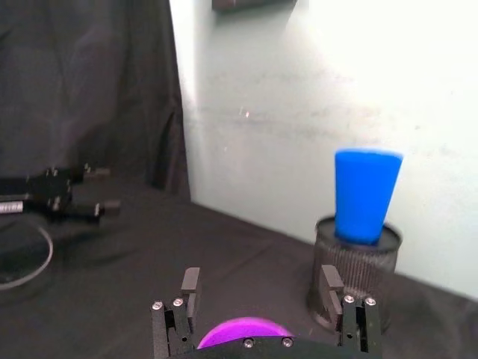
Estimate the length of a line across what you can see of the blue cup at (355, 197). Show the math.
Actual size ≈ 5.0 cm
Edge pixels: (336, 197), (390, 197)
Size in pixels = 390 - 336 = 54 px
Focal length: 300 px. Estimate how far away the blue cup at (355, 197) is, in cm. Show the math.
Depth = focal length * actual size / size in pixels = 300 * 5.0 / 54 = 27.8 cm
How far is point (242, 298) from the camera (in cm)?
34.8
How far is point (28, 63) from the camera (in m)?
0.700
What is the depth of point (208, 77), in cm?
95.5
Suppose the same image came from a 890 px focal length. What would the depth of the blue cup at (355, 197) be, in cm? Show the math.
Depth = focal length * actual size / size in pixels = 890 * 5.0 / 54 = 82.4 cm
